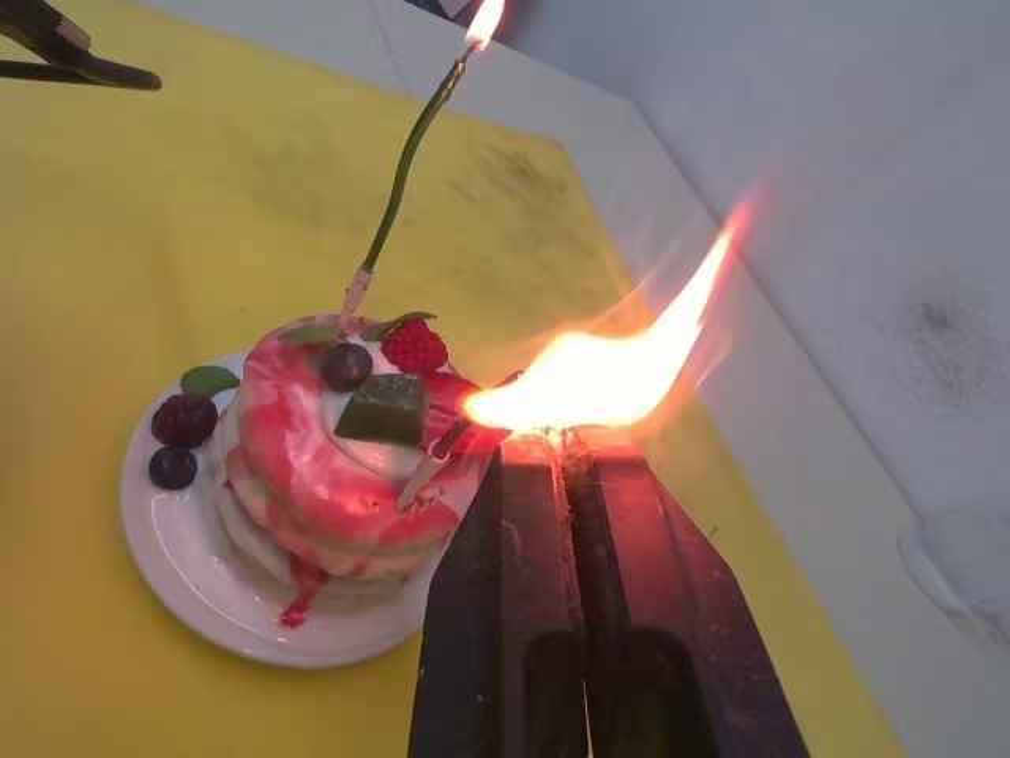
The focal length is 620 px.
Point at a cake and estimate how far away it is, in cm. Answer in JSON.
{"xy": [332, 422], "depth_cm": 17.6}
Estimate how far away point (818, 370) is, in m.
0.646
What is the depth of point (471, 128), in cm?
51.1
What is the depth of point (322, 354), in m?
0.185
